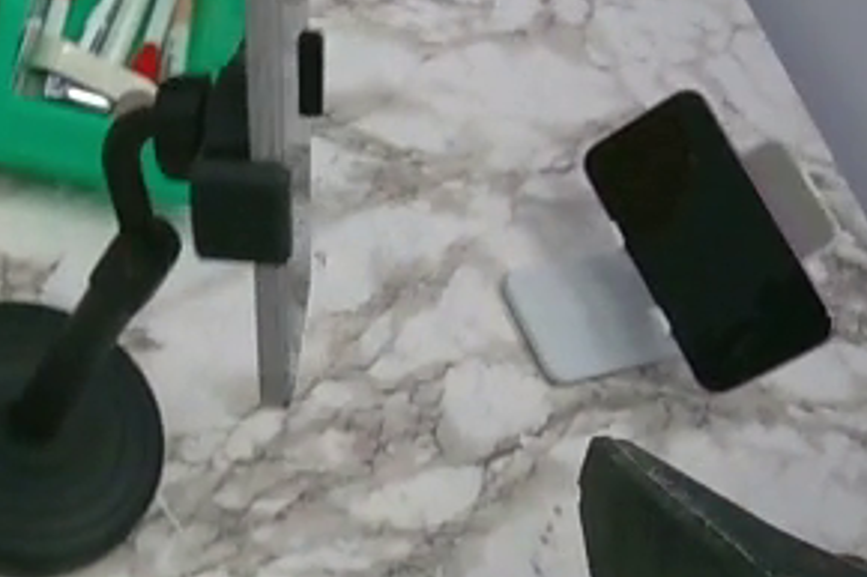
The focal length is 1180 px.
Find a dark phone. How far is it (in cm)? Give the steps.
Pixel: (736, 297)
Endpoints: (637, 119), (773, 365)
Span in the image = √((773 - 637)² + (365 - 119)²) = 281 px
Actual span ≈ 14.2 cm
Depth = focal length · actual span / span in the image = 1180 · 14.2 / 281 = 59.6 cm
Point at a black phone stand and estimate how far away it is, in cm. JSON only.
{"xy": [19, 440], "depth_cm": 44.0}
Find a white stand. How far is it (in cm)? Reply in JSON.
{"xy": [590, 321], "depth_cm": 63.0}
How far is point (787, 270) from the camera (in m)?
0.559
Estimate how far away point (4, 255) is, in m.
0.496
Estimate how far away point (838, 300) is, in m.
0.751
